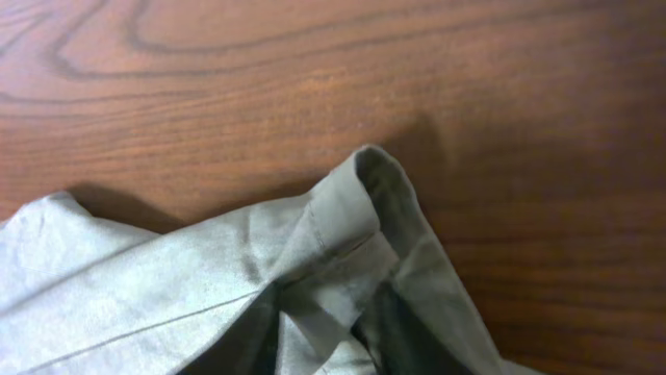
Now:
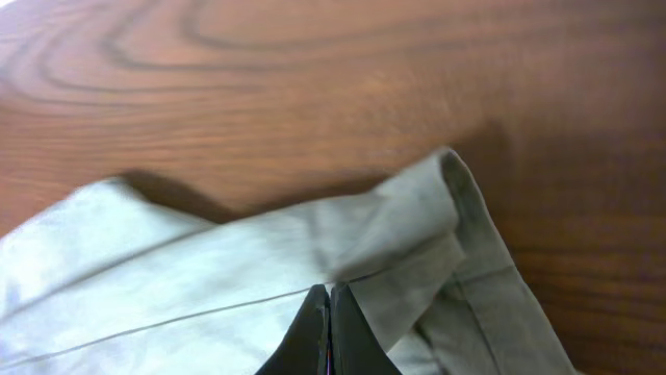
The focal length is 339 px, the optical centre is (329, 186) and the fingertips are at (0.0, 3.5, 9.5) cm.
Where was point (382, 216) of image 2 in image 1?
[304, 218]
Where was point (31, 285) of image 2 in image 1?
out of view
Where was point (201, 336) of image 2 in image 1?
[142, 354]
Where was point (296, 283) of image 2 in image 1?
[229, 292]
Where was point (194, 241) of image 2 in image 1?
[132, 254]
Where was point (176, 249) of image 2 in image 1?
[115, 264]
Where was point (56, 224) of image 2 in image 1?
[2, 244]
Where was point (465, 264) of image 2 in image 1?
[398, 260]
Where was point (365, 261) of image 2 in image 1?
[291, 266]
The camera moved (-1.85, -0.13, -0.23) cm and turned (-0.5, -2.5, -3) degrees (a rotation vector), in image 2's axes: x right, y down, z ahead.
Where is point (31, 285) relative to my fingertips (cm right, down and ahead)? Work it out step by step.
Match in image 1: out of view, so can't triangulate
Depth by eye ≈ 20.9 cm
Right of the camera ≈ -18.6 cm
Down from the camera ≈ 6.2 cm
From the fingertips = (right, down, depth) − fingertips = (-18.6, 6.2, 20.9) − (0.0, 3.5, 9.5) = (-18.6, 2.7, 11.4) cm
Between the fingers? no
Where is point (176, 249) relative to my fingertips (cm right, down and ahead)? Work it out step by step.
Match in image 1: (115, 264)
Lens distortion: small
Corrected for the turn = (115, 264) rotated by (0.5, 2.5, 3) degrees = (132, 248)
Disparity in x = 132 − 176 = -44 px
Pixels from centre = 132 − 329 = -197 px
Depth = (focal length × move right − pixels from centre × move ahead) / disparity = (339 × (-1.85) − (-197) × (-0.23)) / (-44) = (-627.15 − 45.31) / (-44) = -672.46 / (-44) = 15.3 cm
Right of the camera = (x − centre x) × depth / focal length = (176 − 329) × 15.3 / 339 = -6.9 cm
Down from the camera = (y − centre y) × depth / focal length = (249 − 186) × 15.3 / 339 = 2.8 cm
From the fingertips = (right, down, depth) − fingertips = (-6.9, 2.8, 15.3) − (0.0, 3.5, 9.5) = (-6.9, -0.7, 5.8) cm
Between the fingers? no
